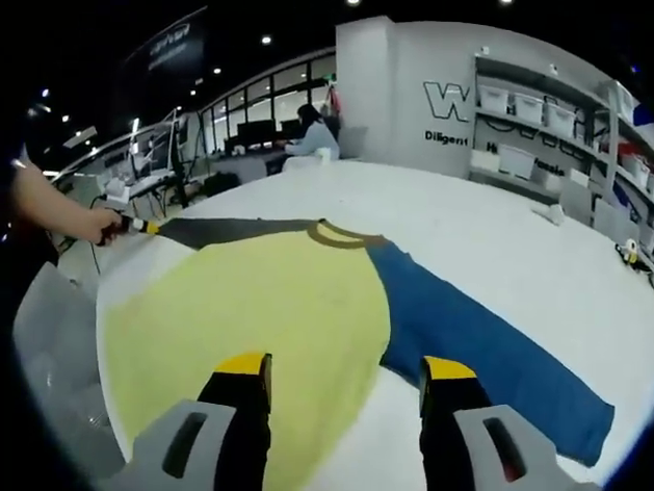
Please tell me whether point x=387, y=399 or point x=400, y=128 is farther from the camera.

point x=400, y=128

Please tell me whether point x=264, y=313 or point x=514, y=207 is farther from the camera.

point x=514, y=207

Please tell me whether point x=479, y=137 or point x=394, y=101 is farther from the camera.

point x=394, y=101

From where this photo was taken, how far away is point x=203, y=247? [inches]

14.8 inches

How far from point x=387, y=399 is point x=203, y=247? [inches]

15.3 inches

